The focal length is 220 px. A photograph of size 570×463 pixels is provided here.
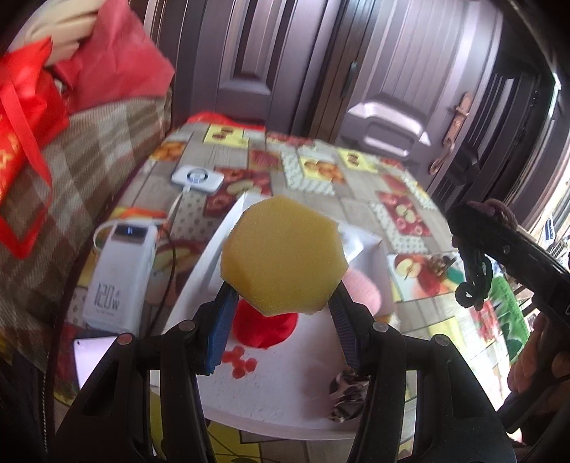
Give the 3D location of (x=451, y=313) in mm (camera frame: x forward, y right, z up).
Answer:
(315, 334, -160)

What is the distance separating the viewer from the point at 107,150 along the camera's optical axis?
0.343 m

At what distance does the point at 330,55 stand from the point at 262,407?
2.921 ft

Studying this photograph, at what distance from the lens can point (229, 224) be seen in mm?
308

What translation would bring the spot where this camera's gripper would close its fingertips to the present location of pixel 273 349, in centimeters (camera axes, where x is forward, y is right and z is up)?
(9.3, -0.9, -9.7)

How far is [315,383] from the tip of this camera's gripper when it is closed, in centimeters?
15.8

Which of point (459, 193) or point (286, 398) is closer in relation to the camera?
point (286, 398)

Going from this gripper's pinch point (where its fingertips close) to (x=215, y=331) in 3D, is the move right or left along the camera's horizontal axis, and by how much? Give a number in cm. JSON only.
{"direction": "left", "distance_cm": 2.5}

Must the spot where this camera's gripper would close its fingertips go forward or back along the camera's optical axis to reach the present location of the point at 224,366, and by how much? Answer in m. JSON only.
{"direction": "forward", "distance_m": 0.066}

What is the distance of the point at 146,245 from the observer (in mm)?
236

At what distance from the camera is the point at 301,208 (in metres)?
0.121

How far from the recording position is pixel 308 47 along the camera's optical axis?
0.597 metres

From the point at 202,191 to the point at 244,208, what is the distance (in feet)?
0.306

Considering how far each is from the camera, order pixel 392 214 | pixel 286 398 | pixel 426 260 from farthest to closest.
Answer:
pixel 392 214 → pixel 426 260 → pixel 286 398

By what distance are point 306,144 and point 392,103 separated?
53.5 centimetres

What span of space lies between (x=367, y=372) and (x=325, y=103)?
80.3cm

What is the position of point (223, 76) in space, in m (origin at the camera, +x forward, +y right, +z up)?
(0.680, -0.227, 0.614)

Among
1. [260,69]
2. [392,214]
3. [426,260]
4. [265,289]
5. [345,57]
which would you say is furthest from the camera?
[260,69]

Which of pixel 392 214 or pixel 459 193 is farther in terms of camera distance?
pixel 459 193

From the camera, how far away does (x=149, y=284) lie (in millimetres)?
241

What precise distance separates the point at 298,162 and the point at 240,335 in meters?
0.452

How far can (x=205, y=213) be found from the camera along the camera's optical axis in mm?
349

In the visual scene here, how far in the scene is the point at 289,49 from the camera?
60.6 cm

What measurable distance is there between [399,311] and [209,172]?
16.66 inches

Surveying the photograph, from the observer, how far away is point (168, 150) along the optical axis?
444 millimetres

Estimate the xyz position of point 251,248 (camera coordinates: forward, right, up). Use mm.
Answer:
(107, -15, -8)

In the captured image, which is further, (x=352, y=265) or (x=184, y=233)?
(x=352, y=265)
